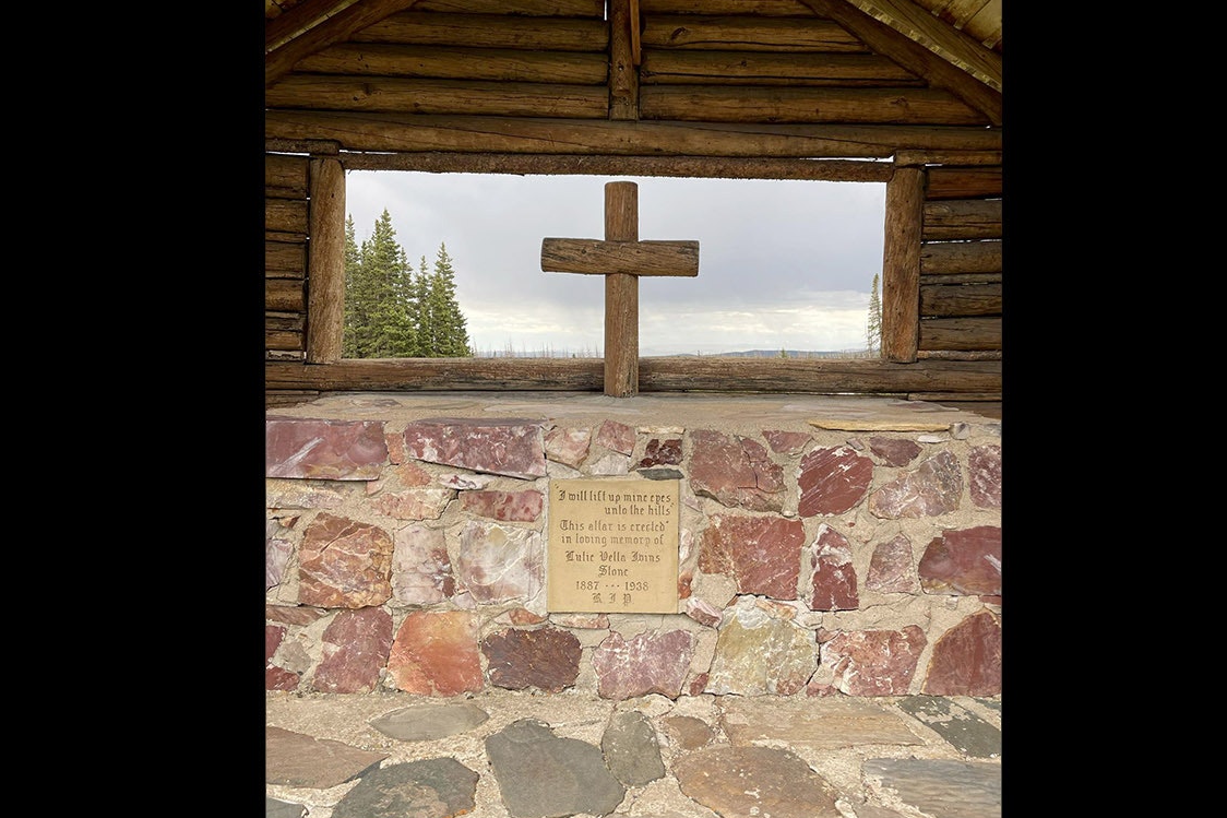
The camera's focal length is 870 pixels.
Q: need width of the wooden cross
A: About 2.1ft, judging by the image.
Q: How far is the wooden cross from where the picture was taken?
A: I'd say 11.8ft.
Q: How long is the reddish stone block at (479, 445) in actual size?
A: That's around 1.5ft.
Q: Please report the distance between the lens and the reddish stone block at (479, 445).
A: About 9.4ft.
